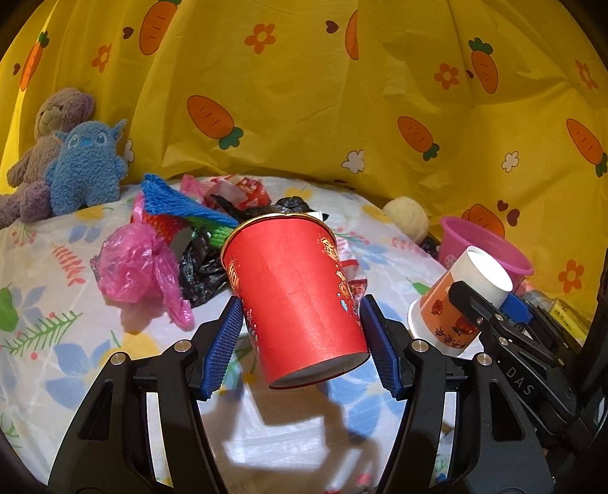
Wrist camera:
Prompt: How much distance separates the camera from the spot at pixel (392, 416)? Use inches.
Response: 6.0

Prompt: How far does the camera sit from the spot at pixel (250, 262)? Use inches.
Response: 4.6

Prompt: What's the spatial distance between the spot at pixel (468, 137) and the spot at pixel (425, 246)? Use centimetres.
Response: 38.5

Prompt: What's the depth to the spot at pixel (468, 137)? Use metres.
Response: 0.548

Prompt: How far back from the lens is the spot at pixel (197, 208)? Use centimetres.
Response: 25.0

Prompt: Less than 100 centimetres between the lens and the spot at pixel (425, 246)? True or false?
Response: true

